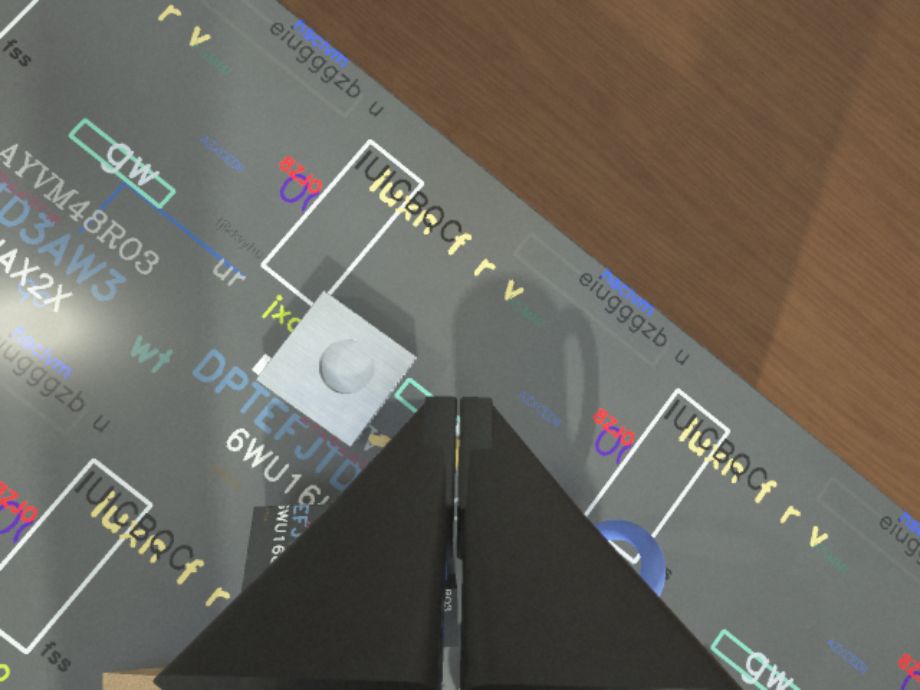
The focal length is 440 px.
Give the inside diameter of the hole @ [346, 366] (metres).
approximately 0.032 meters
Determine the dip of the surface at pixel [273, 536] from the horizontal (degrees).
approximately 23°
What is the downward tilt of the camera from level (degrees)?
approximately 85°
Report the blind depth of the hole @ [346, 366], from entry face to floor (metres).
approximately 0.007 meters
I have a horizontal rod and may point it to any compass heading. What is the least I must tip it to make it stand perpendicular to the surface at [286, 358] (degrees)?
approximately 90°
